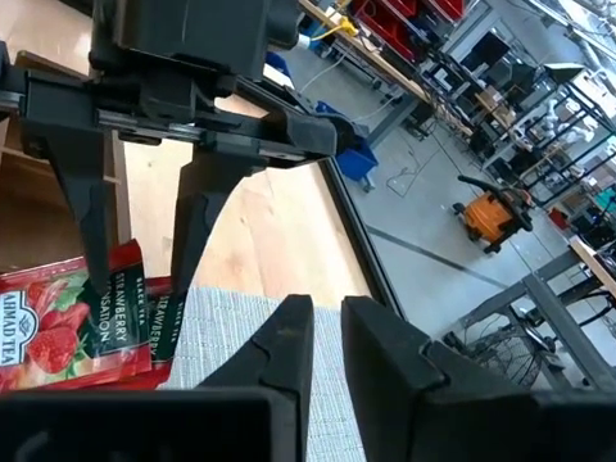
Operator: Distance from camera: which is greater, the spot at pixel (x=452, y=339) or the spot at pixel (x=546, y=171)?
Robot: The spot at pixel (x=546, y=171)
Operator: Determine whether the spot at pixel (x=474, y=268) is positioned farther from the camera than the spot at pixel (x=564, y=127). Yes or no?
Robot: No
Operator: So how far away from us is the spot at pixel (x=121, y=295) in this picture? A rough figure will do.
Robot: 0.2 m
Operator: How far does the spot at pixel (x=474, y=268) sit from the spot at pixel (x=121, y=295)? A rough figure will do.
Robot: 3.6 m
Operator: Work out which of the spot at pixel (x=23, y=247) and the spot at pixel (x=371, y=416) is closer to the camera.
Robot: The spot at pixel (x=371, y=416)
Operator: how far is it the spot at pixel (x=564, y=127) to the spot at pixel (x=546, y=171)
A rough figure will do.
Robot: 0.5 m
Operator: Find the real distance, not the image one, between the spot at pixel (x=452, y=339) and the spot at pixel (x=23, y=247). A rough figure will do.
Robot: 2.4 m
